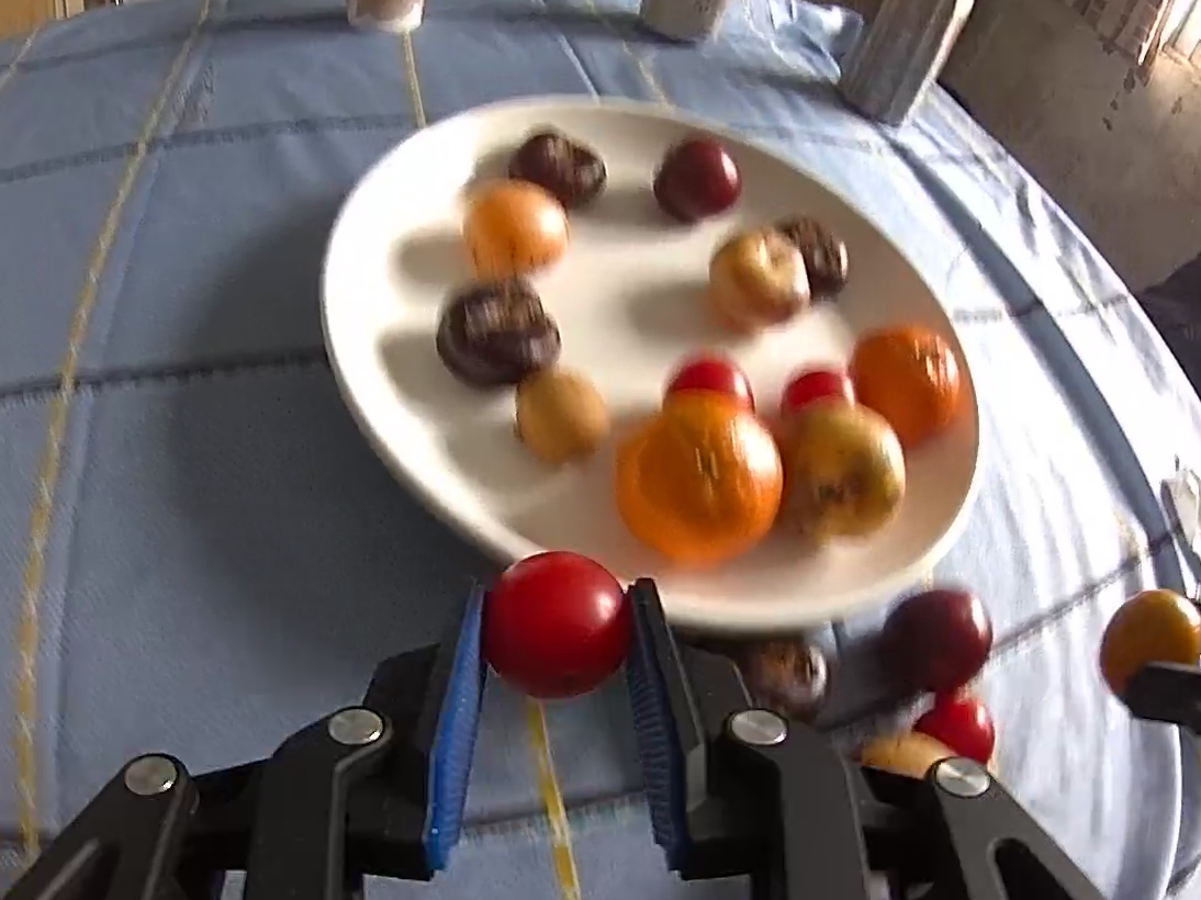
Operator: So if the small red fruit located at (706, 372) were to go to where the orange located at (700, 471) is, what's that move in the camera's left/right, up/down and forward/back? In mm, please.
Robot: left by 10 mm, then down by 30 mm, then back by 39 mm
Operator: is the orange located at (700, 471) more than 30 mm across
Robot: yes
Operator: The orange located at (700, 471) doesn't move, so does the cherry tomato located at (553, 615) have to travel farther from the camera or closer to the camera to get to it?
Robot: farther
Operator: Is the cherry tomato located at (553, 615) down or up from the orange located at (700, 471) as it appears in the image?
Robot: down
